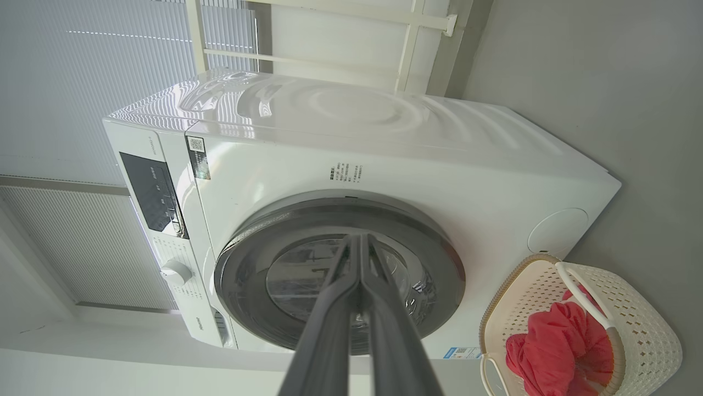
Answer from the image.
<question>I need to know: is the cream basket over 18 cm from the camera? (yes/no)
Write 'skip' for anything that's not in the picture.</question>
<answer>Yes</answer>
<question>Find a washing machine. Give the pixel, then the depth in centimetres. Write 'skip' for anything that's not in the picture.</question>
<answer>(x=384, y=159), 39.6 cm</answer>
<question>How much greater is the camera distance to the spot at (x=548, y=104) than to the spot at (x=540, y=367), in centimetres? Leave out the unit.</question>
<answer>23.7</answer>
